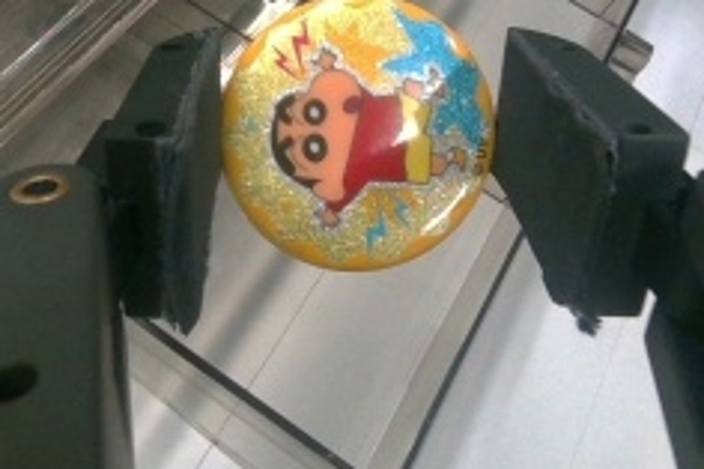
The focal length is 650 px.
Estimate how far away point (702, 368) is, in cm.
6.6
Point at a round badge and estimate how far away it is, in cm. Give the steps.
Position in the image: (356, 100)
Edges: (225, 131), (490, 131)
Size in pixels = 490 − 225 = 265 px
Physical size ≈ 4.2 cm
Depth = focal length × physical size / size in pixels = 650 × 4.2 / 265 = 10.3 cm
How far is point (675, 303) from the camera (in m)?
0.07
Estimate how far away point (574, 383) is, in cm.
19.9
